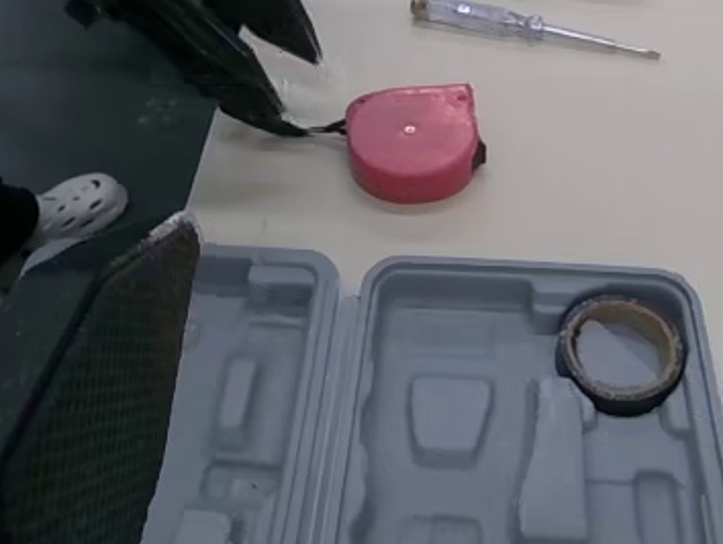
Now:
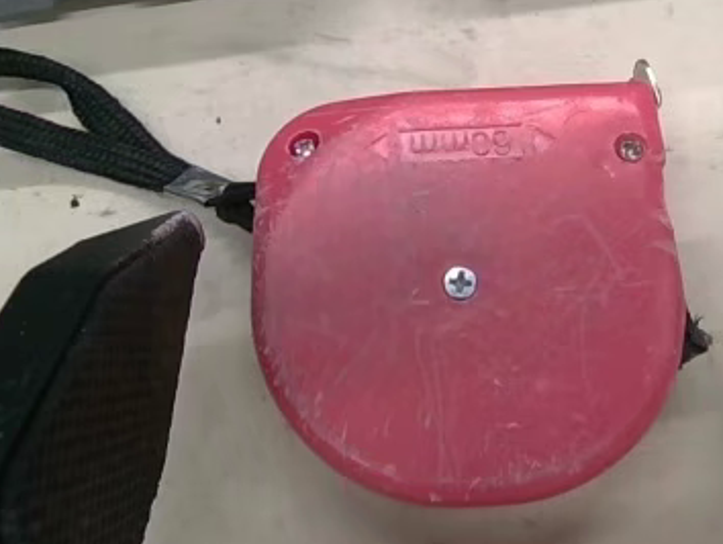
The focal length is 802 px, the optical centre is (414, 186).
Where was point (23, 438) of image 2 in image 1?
on the gripper
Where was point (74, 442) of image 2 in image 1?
on the gripper
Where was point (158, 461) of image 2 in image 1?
on the gripper
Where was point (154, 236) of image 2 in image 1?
on the gripper
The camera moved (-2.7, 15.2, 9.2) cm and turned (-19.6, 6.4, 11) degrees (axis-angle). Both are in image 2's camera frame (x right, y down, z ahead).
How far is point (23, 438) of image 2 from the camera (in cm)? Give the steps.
In image 1: it moves with the camera, so can't triangulate
Depth ≈ 5.8 cm
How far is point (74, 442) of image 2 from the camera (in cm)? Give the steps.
In image 1: it moves with the camera, so can't triangulate
Depth ≈ 6.5 cm
